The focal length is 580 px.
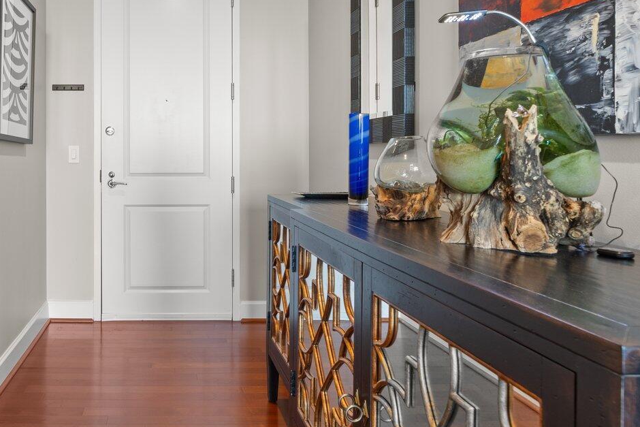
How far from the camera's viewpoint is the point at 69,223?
353cm

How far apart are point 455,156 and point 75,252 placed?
3066mm

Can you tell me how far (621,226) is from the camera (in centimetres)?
142

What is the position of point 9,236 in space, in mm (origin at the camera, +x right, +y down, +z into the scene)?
(-1531, 126, 2599)

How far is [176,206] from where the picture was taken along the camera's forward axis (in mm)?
3713

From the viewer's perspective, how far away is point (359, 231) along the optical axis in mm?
1360

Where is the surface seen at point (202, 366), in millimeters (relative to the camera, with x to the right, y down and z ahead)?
(-622, 779, 2988)

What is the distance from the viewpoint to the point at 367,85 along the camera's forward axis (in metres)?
2.72

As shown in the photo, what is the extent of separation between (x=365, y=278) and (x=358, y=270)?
1.6 inches

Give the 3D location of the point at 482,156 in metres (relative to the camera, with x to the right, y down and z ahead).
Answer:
(0.26, -0.10, 1.11)

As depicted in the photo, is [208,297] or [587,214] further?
[208,297]

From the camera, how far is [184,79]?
11.9 ft

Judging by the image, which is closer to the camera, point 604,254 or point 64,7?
point 604,254

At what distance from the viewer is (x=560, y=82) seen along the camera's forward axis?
4.81 ft

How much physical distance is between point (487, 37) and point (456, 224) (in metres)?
0.82

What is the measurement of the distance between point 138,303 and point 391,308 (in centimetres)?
294

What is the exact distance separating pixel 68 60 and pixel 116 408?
219cm

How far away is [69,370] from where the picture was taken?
9.08 ft

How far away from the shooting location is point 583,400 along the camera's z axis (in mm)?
662

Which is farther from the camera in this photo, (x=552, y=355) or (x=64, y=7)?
(x=64, y=7)

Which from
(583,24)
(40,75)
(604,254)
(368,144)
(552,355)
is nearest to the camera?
(552,355)

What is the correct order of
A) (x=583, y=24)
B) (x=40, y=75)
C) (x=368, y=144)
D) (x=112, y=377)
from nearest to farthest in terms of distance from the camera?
(x=583, y=24) < (x=368, y=144) < (x=112, y=377) < (x=40, y=75)

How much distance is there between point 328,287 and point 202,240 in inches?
94.5
